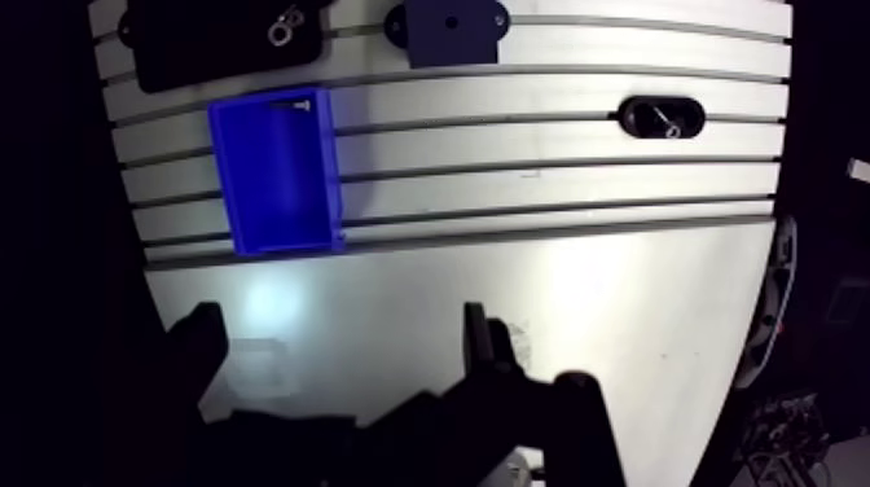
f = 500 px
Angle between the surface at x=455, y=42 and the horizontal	2 deg
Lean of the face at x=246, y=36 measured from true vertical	88 deg
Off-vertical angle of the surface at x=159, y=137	90 deg
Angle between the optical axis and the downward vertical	23 deg
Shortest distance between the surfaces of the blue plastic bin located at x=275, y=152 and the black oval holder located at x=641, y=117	28 centimeters
